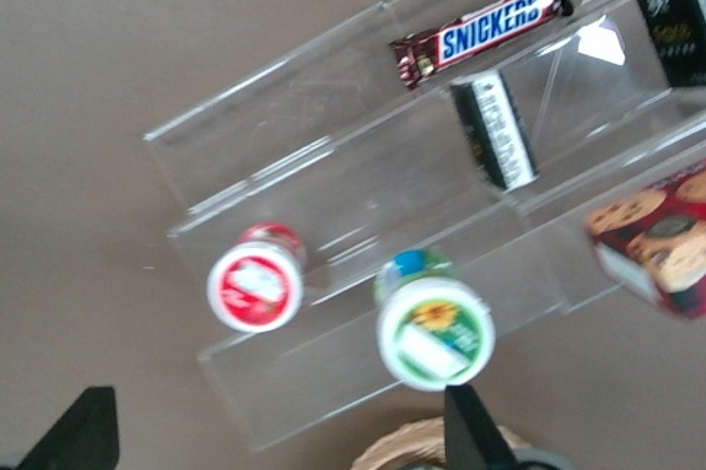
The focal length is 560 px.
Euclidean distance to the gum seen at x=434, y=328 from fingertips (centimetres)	13.9
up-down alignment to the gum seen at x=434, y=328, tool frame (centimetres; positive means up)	-2.7
